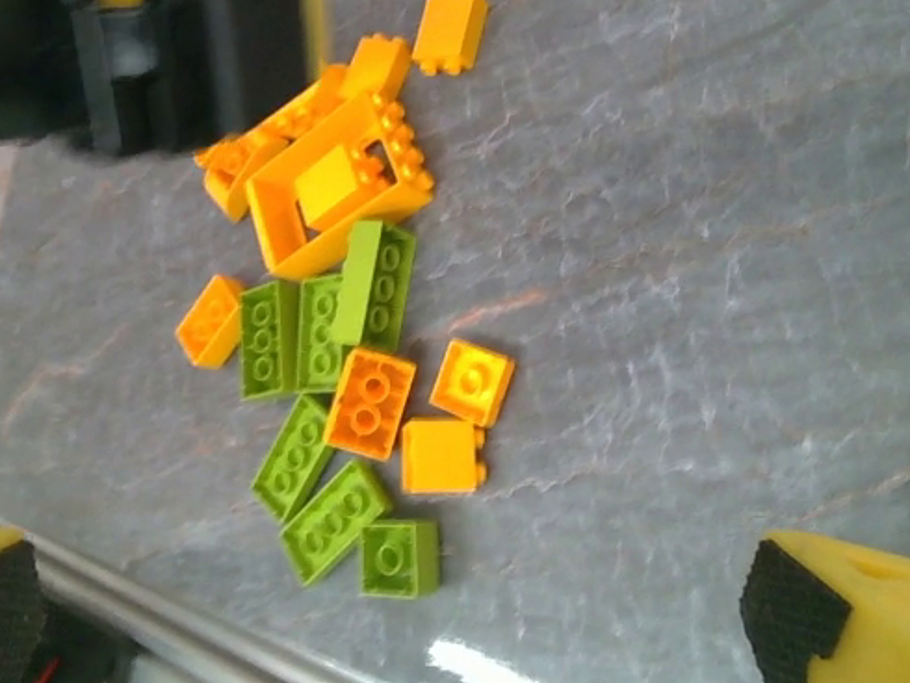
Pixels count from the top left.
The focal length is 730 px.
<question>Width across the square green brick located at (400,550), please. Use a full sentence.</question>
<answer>The width across the square green brick located at (400,550) works out to 4 cm.</answer>
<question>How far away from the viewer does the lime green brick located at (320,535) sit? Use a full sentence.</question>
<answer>The lime green brick located at (320,535) lies at roughly 37 cm from the camera.</answer>
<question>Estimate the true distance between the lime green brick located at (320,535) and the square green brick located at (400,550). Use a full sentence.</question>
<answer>The lime green brick located at (320,535) and the square green brick located at (400,550) sit about 6 cm from each other.</answer>
